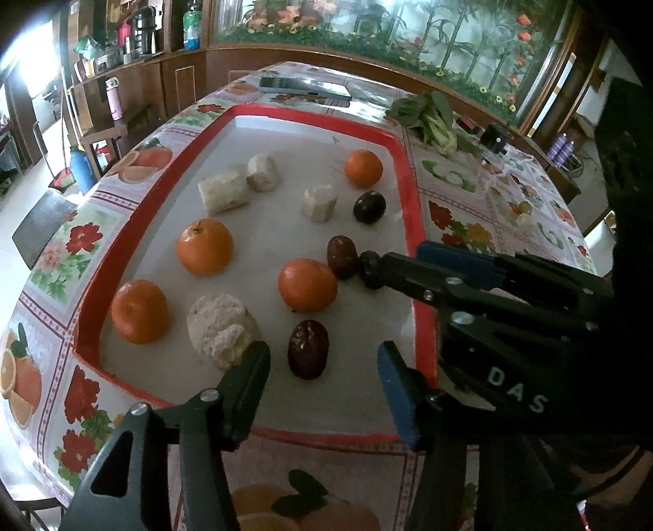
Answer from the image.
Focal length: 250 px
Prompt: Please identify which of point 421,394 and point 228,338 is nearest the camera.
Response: Point 421,394

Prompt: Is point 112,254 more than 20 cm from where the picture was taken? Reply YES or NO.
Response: NO

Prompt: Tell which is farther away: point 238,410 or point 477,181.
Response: Point 477,181

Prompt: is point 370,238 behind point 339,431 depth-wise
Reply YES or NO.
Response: YES

